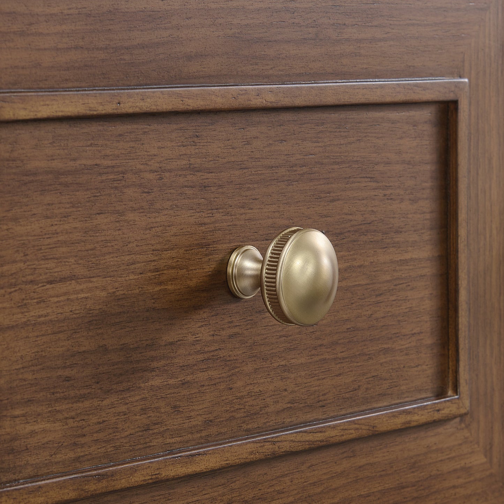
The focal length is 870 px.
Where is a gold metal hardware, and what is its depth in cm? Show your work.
Pixel: (288, 276)
Endpoints: (227, 269), (337, 279)
Apparent size = √((337 − 227)² + (279 − 269)²) = 110 px
Physical size ≈ 3.6 cm
Depth = focal length × physical size ÷ apparent size = 870 × 3.6 ÷ 110 = 28.5 cm
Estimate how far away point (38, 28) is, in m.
0.278
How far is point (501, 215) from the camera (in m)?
0.360
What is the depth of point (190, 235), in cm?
30.3
